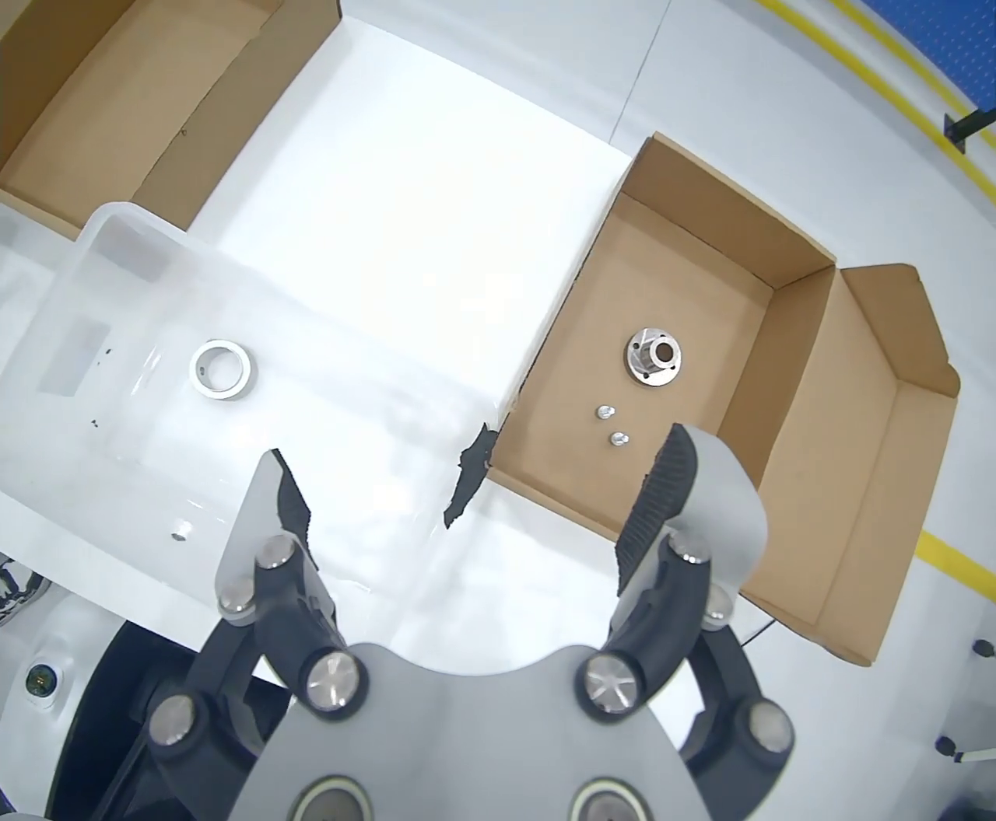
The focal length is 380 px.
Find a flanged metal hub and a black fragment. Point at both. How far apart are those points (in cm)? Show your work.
Flanged metal hub: at (654, 357), depth: about 34.8 cm
Black fragment: at (467, 483), depth: about 25.0 cm
Gap across the image: about 19.7 cm
Depth gap = 34.8 - 25.0 = 9.8 cm
Straight-line distance = sqrt(gap across the image^2 + depth gap^2) = sqrt(19.7^2 + 9.8^2) = 22.0 cm
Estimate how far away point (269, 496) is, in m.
0.096
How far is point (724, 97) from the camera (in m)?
1.087
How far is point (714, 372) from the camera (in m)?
0.377
